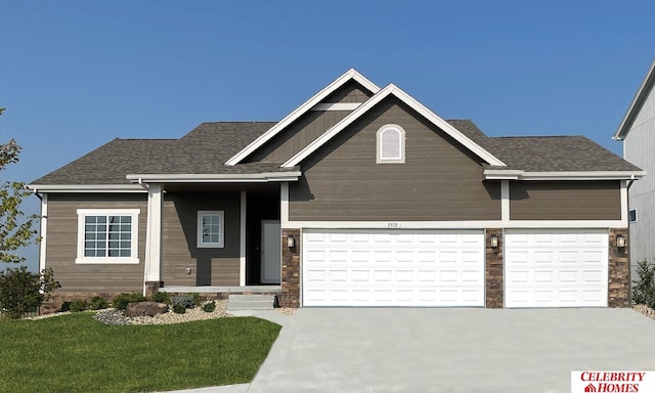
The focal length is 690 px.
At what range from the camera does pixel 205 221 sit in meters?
22.9

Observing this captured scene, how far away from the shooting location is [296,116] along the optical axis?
72.0 feet

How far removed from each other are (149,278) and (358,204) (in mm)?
6309

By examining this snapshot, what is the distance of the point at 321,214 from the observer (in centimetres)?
1928

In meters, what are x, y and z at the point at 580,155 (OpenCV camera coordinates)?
(7.67, -1.26, 20.97)

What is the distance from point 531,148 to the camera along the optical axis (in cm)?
2184

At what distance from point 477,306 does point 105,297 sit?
11.4 m

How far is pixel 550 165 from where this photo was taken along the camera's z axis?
19.8m

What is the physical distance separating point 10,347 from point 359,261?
894 cm

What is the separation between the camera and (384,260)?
19188mm

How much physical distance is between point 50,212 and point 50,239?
909mm

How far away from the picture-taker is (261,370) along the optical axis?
12.7 metres

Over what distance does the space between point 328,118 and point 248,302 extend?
6.85m

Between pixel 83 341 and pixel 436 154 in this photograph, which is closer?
pixel 83 341

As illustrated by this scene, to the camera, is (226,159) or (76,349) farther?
(226,159)

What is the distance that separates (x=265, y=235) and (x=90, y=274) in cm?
584

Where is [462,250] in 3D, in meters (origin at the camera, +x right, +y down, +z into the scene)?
(3.74, 1.49, 19.22)

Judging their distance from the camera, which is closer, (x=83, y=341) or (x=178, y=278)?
(x=83, y=341)

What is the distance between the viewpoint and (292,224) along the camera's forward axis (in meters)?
19.2

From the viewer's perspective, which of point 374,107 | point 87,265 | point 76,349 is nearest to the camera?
point 76,349

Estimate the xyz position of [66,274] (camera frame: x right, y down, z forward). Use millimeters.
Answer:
(-8534, 2555, 22594)

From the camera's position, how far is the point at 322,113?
884 inches

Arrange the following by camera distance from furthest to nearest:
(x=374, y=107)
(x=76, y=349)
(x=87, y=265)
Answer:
(x=87, y=265) → (x=374, y=107) → (x=76, y=349)
